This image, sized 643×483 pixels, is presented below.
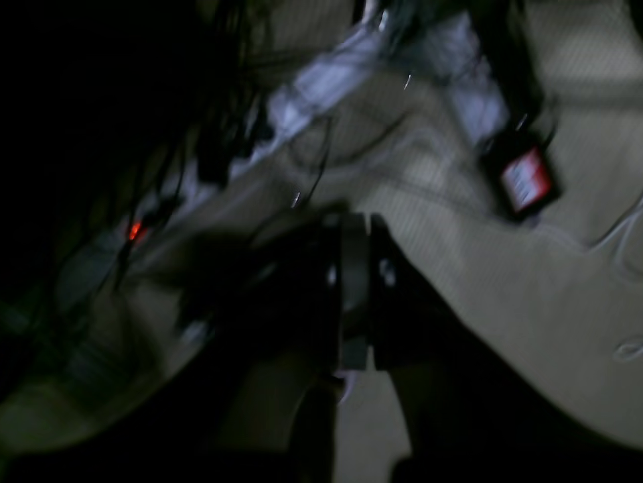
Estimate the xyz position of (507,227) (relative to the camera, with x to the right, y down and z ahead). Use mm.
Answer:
(352, -26, 663)

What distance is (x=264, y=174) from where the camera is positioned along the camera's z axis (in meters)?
0.589

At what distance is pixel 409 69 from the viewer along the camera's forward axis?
540 mm

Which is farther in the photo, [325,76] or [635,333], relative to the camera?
[635,333]

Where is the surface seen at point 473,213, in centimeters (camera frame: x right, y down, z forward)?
(27.9, -5.1, 64.9)

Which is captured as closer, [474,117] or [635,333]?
[474,117]

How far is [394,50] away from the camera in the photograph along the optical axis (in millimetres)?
526

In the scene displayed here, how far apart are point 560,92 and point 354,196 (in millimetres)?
392

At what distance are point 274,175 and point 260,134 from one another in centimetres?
6.6

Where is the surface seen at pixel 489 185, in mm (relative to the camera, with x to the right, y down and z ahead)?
(276, -92, 577)

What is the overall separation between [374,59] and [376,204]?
226 mm

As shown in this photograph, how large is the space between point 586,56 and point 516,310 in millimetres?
482

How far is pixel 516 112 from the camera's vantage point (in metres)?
0.541

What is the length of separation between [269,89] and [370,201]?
0.238 meters

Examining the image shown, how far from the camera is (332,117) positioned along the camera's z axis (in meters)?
0.572

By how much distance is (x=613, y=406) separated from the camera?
0.864 meters

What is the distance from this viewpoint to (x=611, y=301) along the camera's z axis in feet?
2.416

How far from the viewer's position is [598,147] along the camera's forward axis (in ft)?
2.041

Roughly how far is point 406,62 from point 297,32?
0.163 m

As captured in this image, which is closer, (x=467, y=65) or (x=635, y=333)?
(x=467, y=65)

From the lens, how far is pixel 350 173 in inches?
24.22
